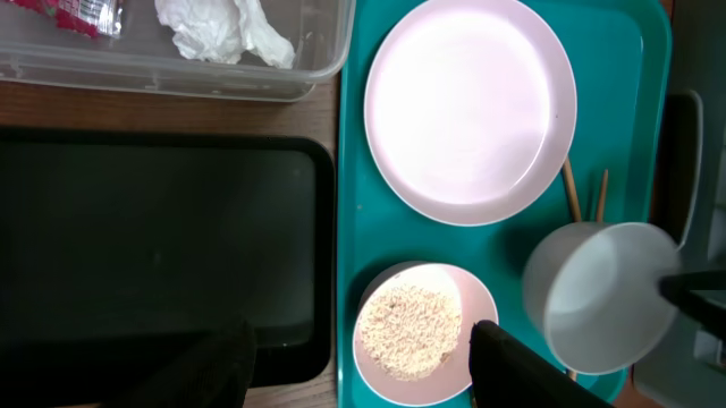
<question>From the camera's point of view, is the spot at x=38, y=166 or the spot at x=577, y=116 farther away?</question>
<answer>the spot at x=577, y=116</answer>
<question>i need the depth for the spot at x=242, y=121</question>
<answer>around 28.4 cm</answer>
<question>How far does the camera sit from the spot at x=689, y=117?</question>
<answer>around 34.0 cm</answer>
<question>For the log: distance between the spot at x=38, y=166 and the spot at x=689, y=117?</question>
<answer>around 54.3 cm</answer>
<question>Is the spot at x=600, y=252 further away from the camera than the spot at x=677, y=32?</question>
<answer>no</answer>
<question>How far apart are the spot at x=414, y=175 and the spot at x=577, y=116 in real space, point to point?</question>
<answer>around 16.9 cm</answer>
